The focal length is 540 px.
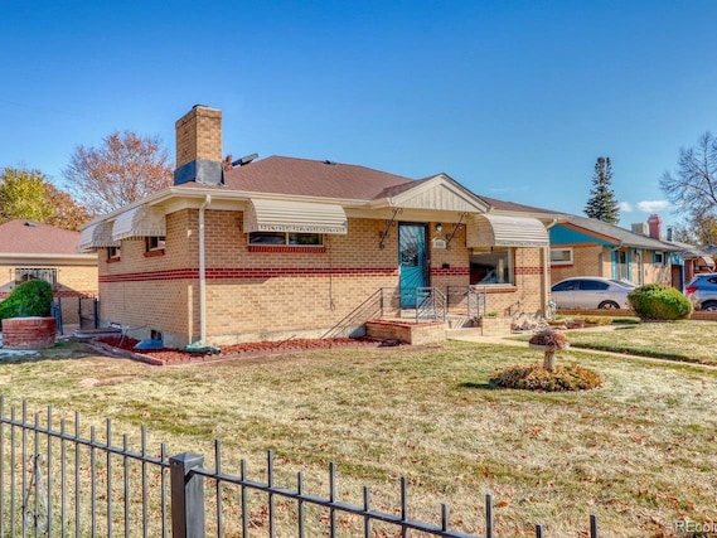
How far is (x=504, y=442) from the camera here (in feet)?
17.9

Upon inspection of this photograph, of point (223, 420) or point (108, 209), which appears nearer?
point (223, 420)

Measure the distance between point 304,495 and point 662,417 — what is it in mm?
5542

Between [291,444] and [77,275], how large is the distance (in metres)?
22.6

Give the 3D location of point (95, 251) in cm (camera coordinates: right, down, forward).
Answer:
(-1082, -72, 2195)

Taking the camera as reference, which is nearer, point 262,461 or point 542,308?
point 262,461

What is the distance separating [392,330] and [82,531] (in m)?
10.4

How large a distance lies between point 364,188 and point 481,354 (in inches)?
256

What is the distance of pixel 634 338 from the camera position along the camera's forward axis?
44.0 feet

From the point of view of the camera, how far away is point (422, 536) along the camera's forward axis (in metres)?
3.65

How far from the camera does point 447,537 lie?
6.30 feet

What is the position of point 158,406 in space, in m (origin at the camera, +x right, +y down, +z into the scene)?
(-2.76, 1.89, 7.37)

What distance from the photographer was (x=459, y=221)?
1621cm

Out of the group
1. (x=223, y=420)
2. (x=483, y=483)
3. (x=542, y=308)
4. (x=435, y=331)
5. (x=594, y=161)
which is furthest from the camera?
(x=594, y=161)

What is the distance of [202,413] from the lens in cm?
687

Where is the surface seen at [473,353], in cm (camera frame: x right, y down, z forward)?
(243, 179, 1140)

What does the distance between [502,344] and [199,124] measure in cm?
915

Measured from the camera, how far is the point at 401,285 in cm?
1542

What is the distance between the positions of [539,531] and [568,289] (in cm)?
2412

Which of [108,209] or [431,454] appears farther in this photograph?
[108,209]

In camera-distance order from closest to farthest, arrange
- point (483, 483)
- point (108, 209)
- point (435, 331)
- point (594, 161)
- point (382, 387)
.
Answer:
point (483, 483) < point (382, 387) < point (435, 331) < point (108, 209) < point (594, 161)

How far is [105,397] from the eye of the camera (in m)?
8.01

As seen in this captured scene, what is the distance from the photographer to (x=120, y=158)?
125 ft
